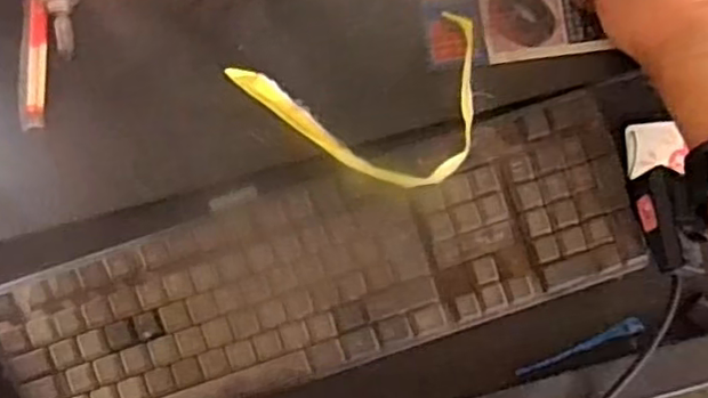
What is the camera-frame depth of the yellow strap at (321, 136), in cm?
46.2
